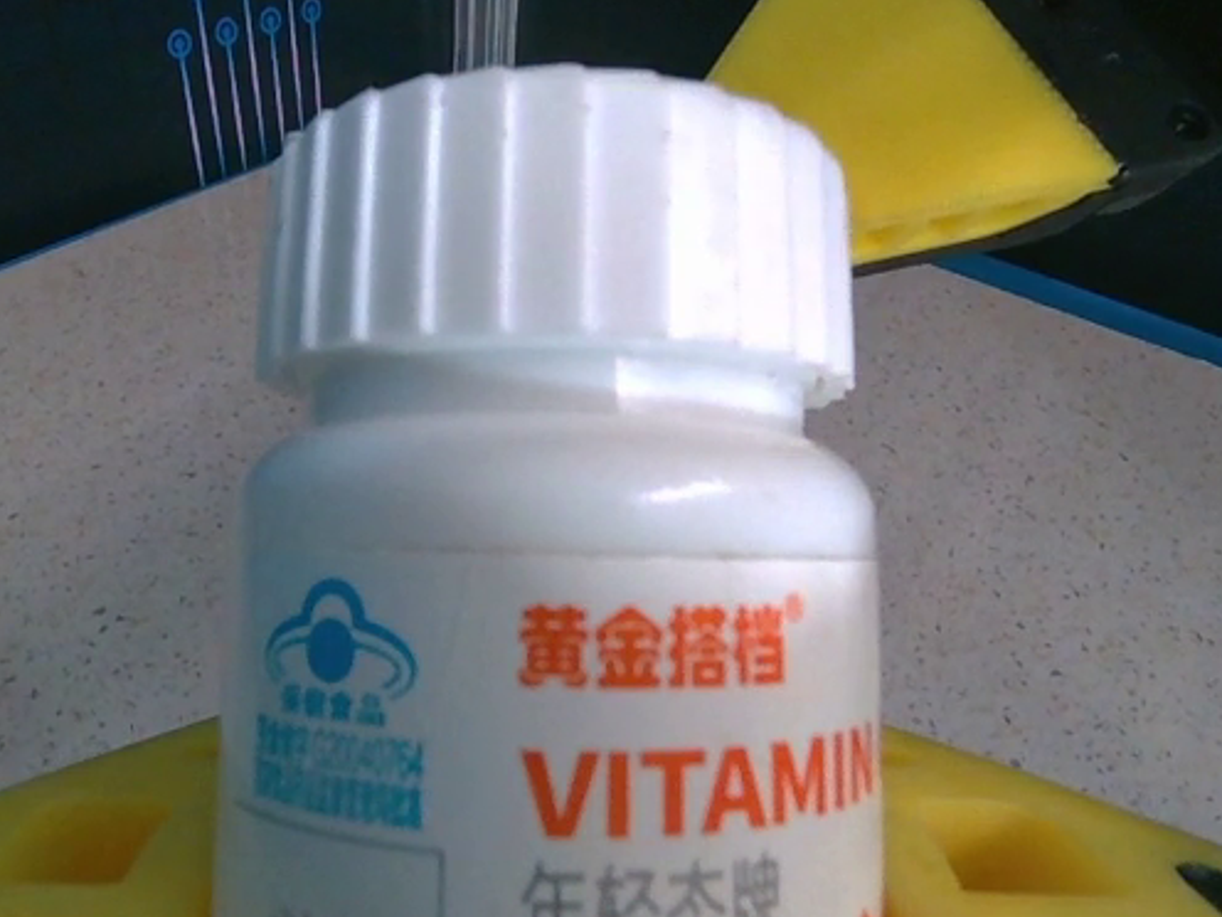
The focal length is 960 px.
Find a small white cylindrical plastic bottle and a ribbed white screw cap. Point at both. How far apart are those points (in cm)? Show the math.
Small white cylindrical plastic bottle: at (565, 558), depth ≈ 4.5 cm
Ribbed white screw cap: at (553, 235), depth ≈ 5.0 cm
Gap in the image plane ≈ 1.6 cm
Depth gap = 5.0 − 4.5 = 0.5 cm
Distance = √(gap in the image plane² + depth gap²) = √(1.6² + 0.5²) = 1.7 cm
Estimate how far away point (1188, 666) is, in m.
0.367
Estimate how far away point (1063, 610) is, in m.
0.387
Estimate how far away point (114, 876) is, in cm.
6.8
